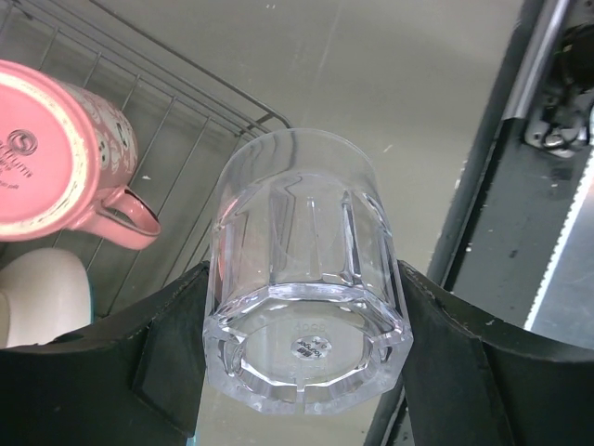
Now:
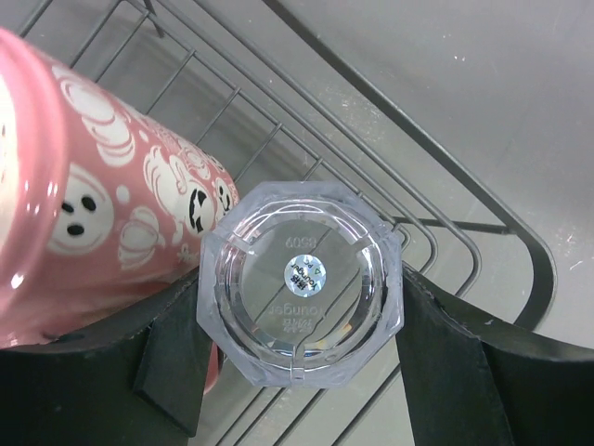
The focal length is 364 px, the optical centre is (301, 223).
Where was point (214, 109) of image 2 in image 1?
[87, 70]
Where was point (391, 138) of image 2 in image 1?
[226, 73]
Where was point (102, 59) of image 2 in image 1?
out of view
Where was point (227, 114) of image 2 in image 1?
[98, 73]
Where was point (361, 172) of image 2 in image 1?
[209, 101]
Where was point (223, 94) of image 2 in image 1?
[90, 57]
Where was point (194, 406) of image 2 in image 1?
on the gripper
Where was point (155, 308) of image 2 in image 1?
on the gripper
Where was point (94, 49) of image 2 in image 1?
out of view
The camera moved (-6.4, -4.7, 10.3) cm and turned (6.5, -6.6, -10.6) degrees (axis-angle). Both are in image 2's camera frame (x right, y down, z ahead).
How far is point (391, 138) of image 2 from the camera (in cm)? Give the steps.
In image 1: (226, 73)
Lens distortion: small
Corrected for the turn = (226, 73) rotated by (-6.5, 6.6, 10.6) degrees = (294, 114)
Shift in x = 294 - 391 = -97 px
Pixels from centre = 294 - 301 = -7 px
Depth = (focal length × move right - pixels from centre × move ahead) / shift = (364 × (-6.4) - (-7) × 10.3) / (-97) = (-2329.6 - (-72.1)) / (-97) = -2257.5 / (-97) = 23.3 cm
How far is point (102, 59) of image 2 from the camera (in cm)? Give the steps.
In image 1: out of view, so can't triangulate
Depth by eye ≈ 20.8 cm
